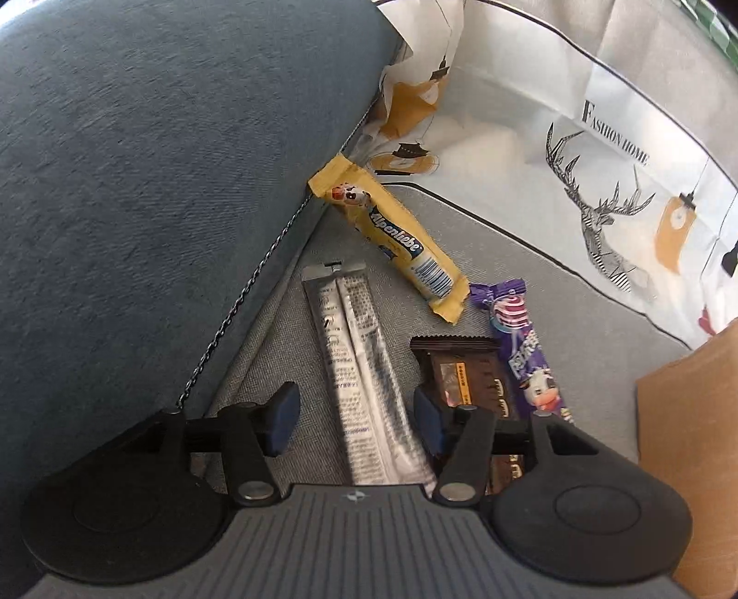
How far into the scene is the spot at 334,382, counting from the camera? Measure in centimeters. 16.3 centimeters
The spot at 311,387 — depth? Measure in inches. 6.7 inches
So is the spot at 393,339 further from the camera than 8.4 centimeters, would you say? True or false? true
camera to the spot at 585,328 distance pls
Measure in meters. 0.231 meters
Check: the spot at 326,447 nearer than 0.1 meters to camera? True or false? false
